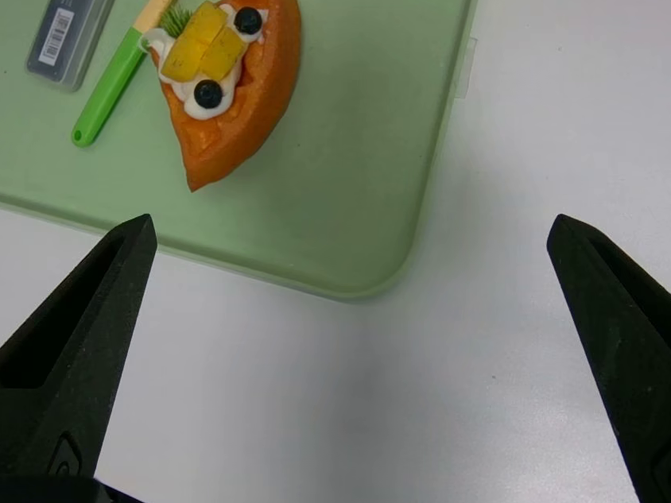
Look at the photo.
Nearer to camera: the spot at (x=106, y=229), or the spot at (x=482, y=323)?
spot at (x=482, y=323)

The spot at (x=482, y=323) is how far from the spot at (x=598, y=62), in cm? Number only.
13.2

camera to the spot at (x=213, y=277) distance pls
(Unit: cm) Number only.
28.2

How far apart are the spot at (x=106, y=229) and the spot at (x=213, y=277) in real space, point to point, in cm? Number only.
7.7

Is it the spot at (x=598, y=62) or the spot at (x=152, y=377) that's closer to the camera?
spot at (x=598, y=62)

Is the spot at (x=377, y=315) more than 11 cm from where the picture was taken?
Yes

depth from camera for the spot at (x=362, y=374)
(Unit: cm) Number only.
25.9

